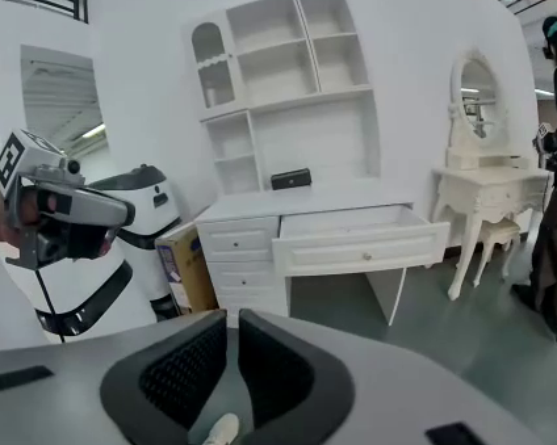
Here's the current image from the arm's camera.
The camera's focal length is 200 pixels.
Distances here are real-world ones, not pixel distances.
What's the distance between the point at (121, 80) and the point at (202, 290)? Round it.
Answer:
~178 cm.
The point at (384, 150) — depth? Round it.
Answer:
~100 cm.
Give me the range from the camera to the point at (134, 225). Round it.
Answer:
~89 cm.
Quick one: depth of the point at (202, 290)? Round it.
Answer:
~106 cm.
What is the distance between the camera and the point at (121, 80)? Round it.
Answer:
~107 cm.
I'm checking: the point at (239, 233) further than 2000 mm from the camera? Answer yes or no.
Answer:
No.
